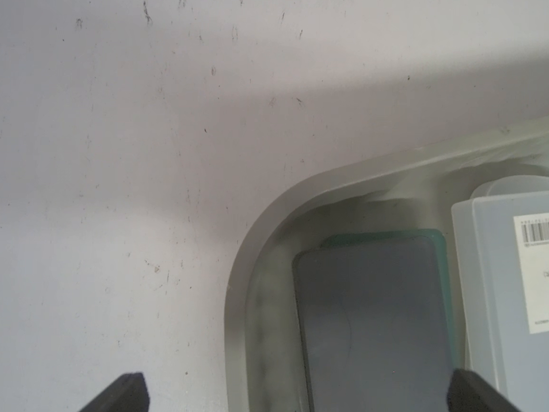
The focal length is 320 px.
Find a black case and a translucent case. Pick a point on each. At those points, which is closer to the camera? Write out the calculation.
Black case: pixel (376, 338), depth ~ 14.9 cm
Translucent case: pixel (489, 265), depth ~ 17.0 cm
Compare the depths: 14.9 < 17.0
Answer: black case
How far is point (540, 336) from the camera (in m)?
0.166
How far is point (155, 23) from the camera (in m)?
0.212
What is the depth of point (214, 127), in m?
0.209
